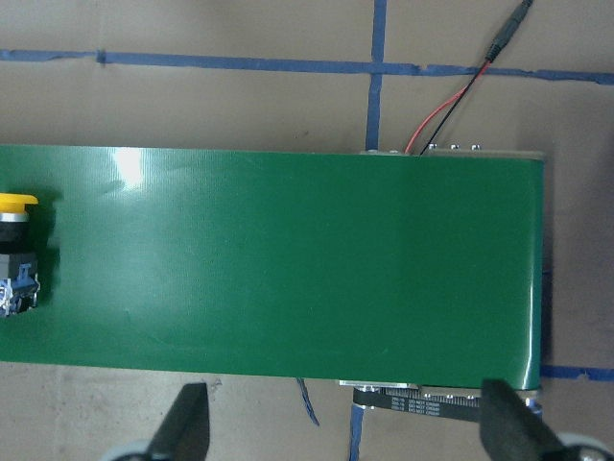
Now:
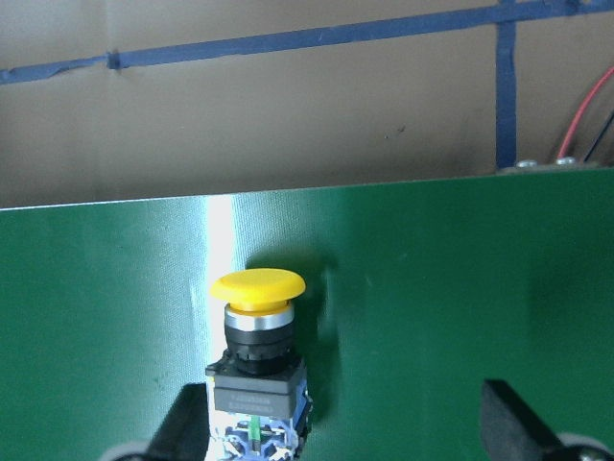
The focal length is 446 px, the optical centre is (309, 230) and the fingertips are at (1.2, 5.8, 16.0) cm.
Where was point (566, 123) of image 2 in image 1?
[408, 139]
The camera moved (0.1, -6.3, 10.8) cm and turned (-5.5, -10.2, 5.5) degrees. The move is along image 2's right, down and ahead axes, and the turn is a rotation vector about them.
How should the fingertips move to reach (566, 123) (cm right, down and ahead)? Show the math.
Same point in image 1: (408, 139)
Lens distortion: small
With the camera's turn undone = (408, 139) rotated by (5.5, 10.2, -5.5) degrees = (487, 73)
Shift in x = 487 − 566 = -79 px
Pixels from centre = 487 − 309 = 178 px
Depth = (focal length × move right − pixels from centre × move ahead) / shift = (446 × 0.1 − 178 × 10.8) / (-79) = (44.6 − 1922.4) / (-79) = -1877.8 / (-79) = 23.8 cm
Right of the camera = (x − centre x) × depth / focal length = (566 − 309) × 23.8 / 446 = 13.7 cm
Down from the camera = (y − centre y) × depth / focal length = (123 − 230) × 23.8 / 446 = -5.7 cm
From the fingertips = (right, down, depth) − fingertips = (13.7, -5.7, 23.8) − (1.2, 5.8, 16.0) = (12.5, -11.5, 7.8) cm
Would closing now pinch that exact spot? no
